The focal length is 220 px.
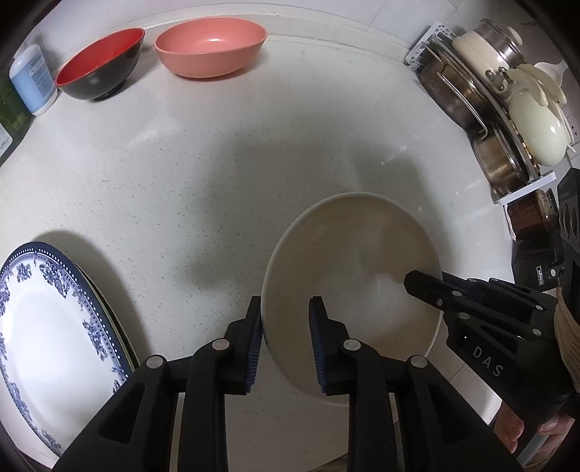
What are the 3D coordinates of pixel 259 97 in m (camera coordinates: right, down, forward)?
(-0.031, -0.158, 0.197)

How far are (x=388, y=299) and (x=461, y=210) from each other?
213mm

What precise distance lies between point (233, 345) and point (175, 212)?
11.8 cm

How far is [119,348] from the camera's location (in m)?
0.10

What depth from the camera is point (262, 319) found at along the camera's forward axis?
0.316 ft

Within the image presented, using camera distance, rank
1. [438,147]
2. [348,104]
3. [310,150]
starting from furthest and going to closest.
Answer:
[438,147], [348,104], [310,150]

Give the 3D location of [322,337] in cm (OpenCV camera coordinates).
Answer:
(1.3, 3.4, 7.9)

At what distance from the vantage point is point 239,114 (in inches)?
7.33

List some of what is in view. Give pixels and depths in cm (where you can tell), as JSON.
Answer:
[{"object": "red-and-black bowl", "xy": [101, 65]}, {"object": "blue-patterned white plate", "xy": [54, 327]}, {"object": "pink bowl", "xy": [210, 47]}, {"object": "large cream bowl", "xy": [355, 268], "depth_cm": 16.3}, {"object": "cream lid", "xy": [535, 128]}]

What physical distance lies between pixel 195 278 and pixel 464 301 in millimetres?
173

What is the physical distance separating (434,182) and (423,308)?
0.19m

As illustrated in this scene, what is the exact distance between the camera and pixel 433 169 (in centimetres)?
24.5

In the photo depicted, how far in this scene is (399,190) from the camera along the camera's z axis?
0.21 meters

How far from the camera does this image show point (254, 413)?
130mm

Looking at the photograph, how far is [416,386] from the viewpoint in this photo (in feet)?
0.17

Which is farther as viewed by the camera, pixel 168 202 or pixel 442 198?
pixel 442 198

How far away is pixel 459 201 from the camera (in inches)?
9.75

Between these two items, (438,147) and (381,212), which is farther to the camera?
(438,147)
